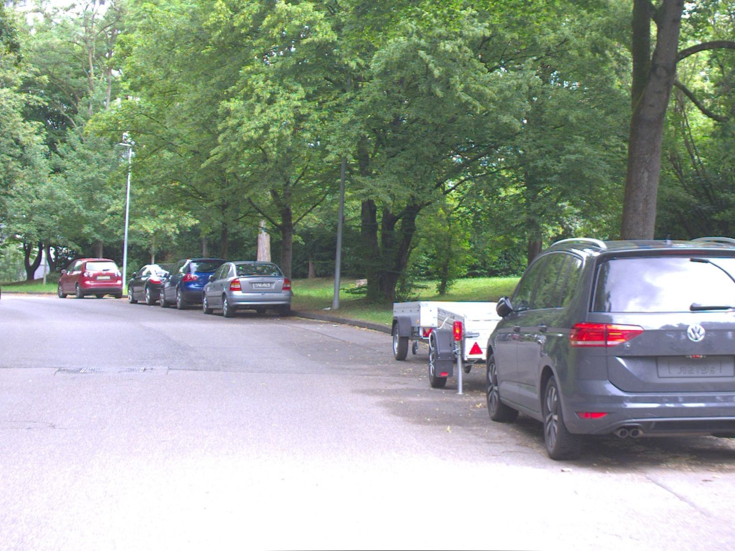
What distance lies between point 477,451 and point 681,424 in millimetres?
1906

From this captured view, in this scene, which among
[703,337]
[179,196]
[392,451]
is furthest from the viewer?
[179,196]

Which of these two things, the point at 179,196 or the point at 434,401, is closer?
the point at 434,401

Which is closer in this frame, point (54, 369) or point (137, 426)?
point (137, 426)

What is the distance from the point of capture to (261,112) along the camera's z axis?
36040 mm

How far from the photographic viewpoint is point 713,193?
4390 centimetres

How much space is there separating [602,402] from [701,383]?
0.70 m

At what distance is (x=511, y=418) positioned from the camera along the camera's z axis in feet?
46.6

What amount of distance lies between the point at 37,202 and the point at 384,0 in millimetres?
54957

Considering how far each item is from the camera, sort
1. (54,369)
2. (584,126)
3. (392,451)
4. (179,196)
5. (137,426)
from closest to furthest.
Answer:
(392,451)
(137,426)
(54,369)
(584,126)
(179,196)

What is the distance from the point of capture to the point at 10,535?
863 cm

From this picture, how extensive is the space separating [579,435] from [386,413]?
3.98 m

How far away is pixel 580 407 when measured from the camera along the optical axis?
1107 centimetres

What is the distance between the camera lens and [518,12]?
1235 inches

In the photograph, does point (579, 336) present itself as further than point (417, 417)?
No

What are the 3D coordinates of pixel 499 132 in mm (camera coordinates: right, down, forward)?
(3090, -3336, 36746)

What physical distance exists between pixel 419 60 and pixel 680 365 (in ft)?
80.8

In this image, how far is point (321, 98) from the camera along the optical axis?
3681cm

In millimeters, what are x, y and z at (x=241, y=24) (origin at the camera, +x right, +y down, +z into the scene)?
(-3012, -5977, 37742)

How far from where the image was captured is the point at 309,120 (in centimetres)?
3561

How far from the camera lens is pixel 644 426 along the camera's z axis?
10.8 metres

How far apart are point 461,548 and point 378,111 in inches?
1112

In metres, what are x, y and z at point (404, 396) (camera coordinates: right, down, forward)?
(0.39, 1.29, 17.01)
